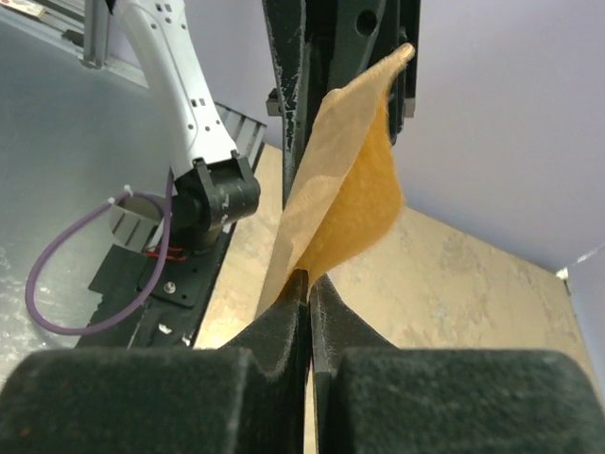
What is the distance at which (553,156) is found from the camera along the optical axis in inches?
27.97

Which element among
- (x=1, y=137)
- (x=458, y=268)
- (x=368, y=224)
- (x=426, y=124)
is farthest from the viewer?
(x=458, y=268)

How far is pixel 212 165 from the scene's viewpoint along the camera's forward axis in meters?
0.445

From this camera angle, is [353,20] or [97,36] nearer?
[353,20]

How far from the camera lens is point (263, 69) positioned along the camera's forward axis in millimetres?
682

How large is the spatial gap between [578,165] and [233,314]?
64.9 cm

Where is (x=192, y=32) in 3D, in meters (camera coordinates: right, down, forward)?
(-0.173, -0.306, 0.652)

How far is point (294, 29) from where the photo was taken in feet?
0.543

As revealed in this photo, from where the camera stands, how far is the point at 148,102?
68.0 centimetres

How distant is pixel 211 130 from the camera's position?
1.470 feet

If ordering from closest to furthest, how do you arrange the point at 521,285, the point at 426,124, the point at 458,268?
the point at 426,124
the point at 458,268
the point at 521,285

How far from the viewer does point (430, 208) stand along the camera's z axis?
0.835 meters

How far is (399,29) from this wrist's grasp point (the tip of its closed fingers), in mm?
114

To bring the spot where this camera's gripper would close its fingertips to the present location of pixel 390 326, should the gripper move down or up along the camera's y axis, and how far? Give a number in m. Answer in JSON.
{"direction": "down", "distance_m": 0.132}

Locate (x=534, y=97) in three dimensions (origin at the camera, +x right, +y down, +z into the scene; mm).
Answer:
(368, -205, 640)

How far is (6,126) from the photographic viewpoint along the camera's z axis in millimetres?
542

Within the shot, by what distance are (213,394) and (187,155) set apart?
16.77 inches

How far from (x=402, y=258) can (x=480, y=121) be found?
26.6cm

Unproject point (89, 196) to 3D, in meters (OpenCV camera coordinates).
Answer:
(-0.273, -0.039, 0.532)

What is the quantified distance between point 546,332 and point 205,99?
72.0 centimetres

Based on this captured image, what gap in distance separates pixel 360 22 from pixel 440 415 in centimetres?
16.2

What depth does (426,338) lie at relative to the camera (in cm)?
62.5

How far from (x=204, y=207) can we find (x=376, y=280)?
32.8cm

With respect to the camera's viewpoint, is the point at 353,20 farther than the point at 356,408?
Yes

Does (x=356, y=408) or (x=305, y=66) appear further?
(x=305, y=66)

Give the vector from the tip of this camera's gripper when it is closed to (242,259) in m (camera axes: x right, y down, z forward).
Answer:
(-0.086, 0.028, 0.426)

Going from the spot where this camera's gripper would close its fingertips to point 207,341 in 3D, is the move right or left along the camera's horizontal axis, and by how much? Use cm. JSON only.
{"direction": "left", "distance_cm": 11.5}
